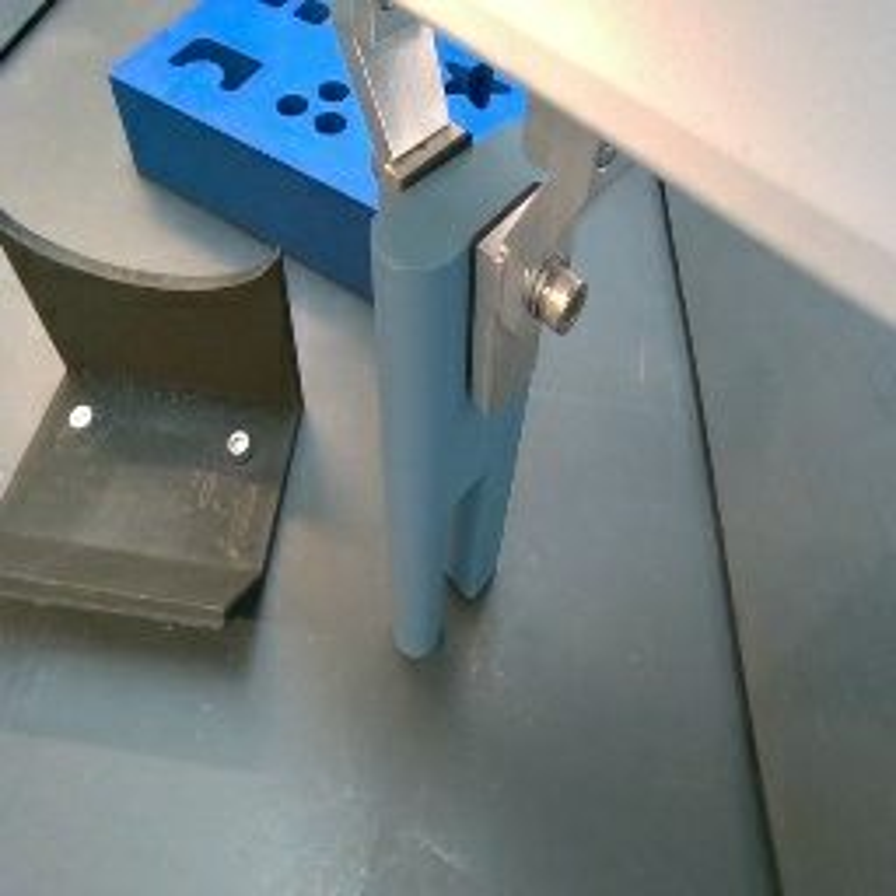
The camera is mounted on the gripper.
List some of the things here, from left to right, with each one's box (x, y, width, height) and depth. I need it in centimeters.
black plastic bracket: [0, 214, 301, 412], 24.9 cm
blue shape sorter block: [108, 0, 417, 298], 30.9 cm

